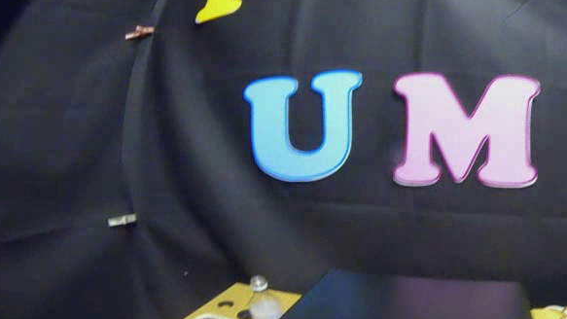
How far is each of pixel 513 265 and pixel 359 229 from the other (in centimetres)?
41.9

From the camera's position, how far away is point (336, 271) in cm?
50.3

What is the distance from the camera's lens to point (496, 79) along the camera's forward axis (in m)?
0.631

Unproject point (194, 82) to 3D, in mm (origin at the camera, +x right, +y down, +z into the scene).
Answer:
(-318, -287, 1004)

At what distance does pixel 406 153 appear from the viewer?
28.40 inches

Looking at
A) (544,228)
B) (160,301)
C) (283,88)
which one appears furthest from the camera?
(160,301)

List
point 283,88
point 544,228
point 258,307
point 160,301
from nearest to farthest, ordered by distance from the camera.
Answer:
point 258,307 < point 544,228 < point 283,88 < point 160,301

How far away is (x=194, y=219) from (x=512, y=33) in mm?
1093

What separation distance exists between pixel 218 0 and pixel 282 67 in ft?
1.559

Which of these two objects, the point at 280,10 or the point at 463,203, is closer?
the point at 463,203

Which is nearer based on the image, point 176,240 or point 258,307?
point 258,307

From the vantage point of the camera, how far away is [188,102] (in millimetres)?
1005

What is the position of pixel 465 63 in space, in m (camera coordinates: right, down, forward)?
(0.417, -0.291, 0.665)

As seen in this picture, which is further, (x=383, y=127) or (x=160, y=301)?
(x=160, y=301)

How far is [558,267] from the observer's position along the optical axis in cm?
53.7

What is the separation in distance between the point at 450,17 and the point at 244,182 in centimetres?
75.2

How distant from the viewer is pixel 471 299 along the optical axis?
332mm

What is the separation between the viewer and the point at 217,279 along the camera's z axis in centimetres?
95.7

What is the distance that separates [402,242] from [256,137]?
506 millimetres

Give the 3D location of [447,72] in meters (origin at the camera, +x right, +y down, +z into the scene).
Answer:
(0.377, -0.260, 0.683)

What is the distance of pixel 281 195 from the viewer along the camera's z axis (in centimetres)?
86.0

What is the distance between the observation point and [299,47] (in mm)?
852

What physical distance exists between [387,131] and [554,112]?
1.426 ft
